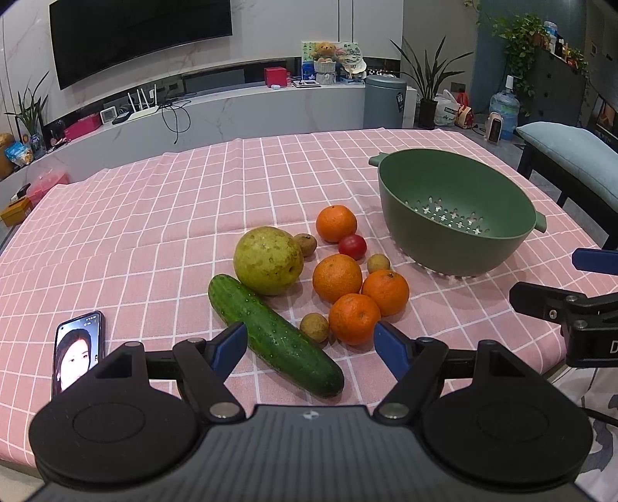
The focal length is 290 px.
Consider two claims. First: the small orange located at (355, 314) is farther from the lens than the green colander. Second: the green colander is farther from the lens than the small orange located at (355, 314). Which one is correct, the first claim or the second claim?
the second claim
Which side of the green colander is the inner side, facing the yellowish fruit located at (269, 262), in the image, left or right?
left
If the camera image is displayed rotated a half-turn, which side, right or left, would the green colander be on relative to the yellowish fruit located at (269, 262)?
left
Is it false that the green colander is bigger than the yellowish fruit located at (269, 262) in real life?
no
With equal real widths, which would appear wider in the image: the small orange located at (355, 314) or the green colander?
the small orange
